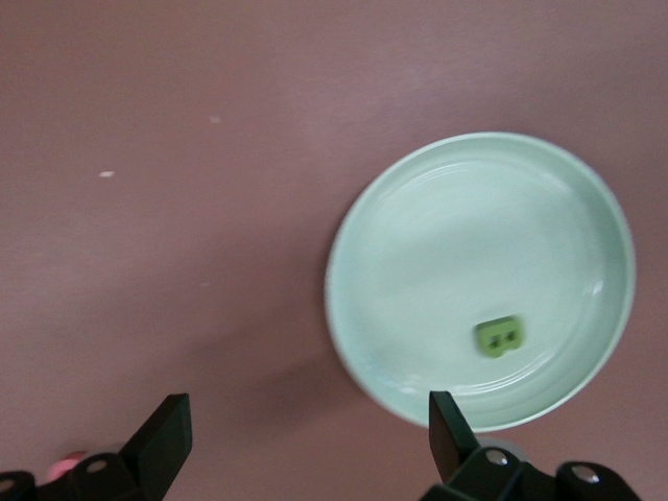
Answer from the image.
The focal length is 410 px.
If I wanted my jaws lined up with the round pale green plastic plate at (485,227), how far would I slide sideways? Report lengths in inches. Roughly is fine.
4 in right.

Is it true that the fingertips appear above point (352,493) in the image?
Yes.

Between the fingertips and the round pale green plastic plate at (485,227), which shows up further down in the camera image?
The fingertips.

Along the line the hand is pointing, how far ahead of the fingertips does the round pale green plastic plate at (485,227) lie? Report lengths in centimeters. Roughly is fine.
12 cm.

